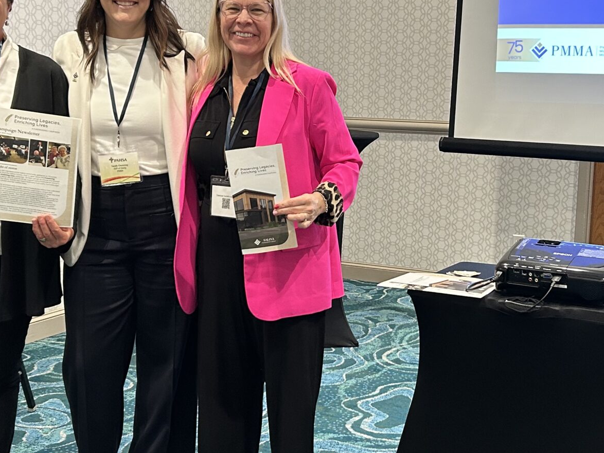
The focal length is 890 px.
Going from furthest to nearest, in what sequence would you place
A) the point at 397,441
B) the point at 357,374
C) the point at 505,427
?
the point at 357,374 → the point at 397,441 → the point at 505,427

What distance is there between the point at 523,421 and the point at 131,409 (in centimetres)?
179

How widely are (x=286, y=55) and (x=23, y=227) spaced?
764mm

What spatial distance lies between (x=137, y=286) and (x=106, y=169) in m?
0.32

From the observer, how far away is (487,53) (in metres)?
3.93

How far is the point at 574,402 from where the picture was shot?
1877 mm

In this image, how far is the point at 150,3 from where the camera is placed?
2210 millimetres

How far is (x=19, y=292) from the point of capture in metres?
2.22

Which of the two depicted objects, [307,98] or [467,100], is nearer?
[307,98]

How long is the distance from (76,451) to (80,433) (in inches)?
22.1

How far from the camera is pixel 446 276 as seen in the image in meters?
2.12

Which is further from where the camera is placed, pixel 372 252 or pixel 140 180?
pixel 372 252

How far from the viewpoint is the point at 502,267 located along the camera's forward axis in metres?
1.93

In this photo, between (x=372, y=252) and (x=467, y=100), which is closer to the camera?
(x=467, y=100)

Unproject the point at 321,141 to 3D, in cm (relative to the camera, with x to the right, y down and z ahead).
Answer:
(5, -21, 218)

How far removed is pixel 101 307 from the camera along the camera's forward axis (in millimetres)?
2265

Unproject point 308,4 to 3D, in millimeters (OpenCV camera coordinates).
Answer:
(45, -1385, 5543)

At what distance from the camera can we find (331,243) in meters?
2.22

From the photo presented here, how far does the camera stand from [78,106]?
2174 mm

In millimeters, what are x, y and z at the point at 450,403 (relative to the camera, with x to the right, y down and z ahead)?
(335, 399, 2007)

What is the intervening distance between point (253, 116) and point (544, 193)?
3125 mm

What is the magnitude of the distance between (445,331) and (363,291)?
3305 mm

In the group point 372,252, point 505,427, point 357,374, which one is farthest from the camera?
point 372,252
